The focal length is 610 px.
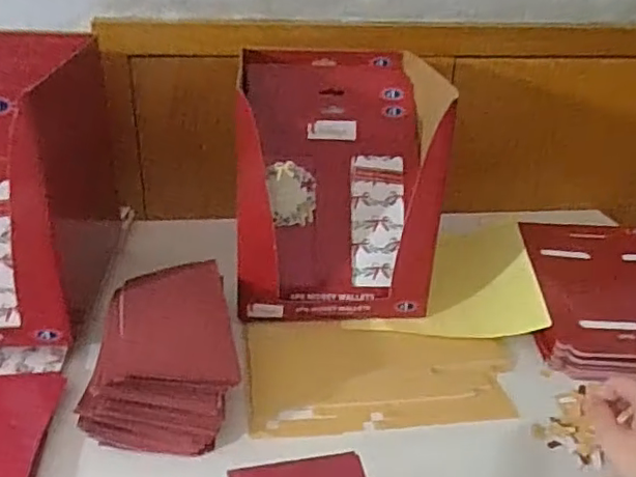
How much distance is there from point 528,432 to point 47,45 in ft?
1.91

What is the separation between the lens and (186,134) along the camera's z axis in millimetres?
870

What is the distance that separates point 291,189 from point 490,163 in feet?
1.85

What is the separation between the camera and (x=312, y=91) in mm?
729

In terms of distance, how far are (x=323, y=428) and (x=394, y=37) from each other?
53.9cm

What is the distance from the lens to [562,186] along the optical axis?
3.548 ft

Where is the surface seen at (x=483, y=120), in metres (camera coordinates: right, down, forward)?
(0.296, -0.210, 1.099)

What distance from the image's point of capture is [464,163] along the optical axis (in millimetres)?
1131

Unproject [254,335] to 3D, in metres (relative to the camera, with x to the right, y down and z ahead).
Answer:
(-0.065, 0.098, 0.623)

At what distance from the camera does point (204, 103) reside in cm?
85.8

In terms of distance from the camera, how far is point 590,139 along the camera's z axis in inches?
40.92

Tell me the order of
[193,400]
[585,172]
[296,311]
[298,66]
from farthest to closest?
[585,172] > [298,66] > [296,311] > [193,400]

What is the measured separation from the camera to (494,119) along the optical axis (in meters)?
1.09

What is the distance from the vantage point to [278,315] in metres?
0.64

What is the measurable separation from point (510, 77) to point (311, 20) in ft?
1.41

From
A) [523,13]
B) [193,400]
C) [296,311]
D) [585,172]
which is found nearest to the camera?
[193,400]

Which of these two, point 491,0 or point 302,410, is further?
point 491,0

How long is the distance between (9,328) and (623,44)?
0.88 meters

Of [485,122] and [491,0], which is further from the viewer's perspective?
[485,122]

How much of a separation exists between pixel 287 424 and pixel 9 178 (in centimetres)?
30.3

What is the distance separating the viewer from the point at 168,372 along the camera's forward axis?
1.569ft

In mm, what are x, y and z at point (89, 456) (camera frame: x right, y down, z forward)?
(-180, 172, 484)

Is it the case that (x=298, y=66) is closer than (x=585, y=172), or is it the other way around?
(x=298, y=66)
